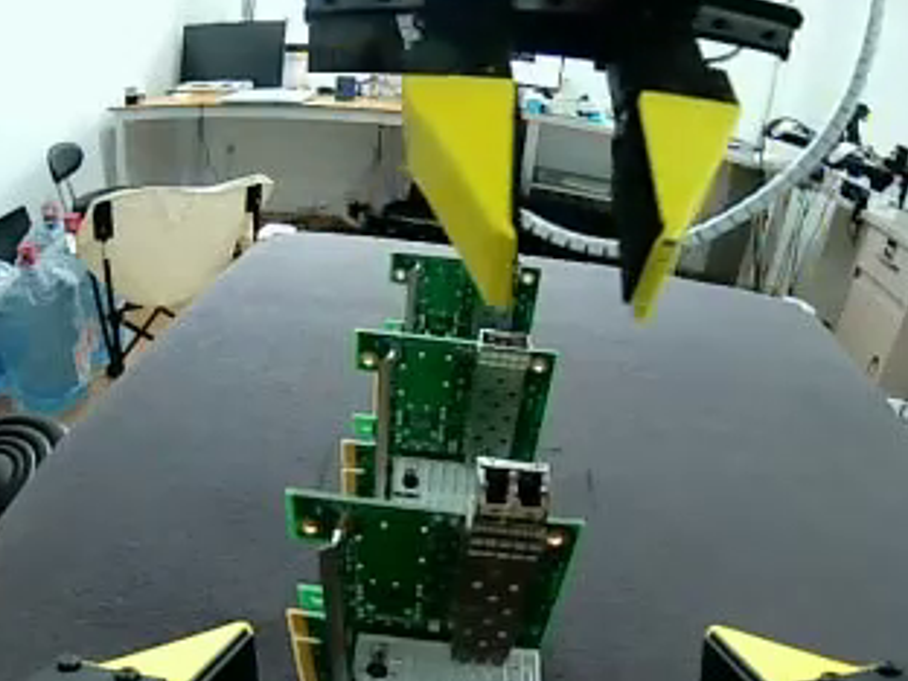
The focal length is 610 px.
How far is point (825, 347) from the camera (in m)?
0.605
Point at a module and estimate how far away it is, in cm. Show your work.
Position in the image: (420, 630)
Edges: (289, 493), (581, 530)
Apparent span = √((581 − 289)² + (530 − 493)²) = 294 px
Real span ≈ 6.6 cm
Distance = focal length × real span / apparent span = 610 × 6.6 / 294 = 13.7 cm
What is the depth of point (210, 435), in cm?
37.4
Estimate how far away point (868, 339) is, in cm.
177.1
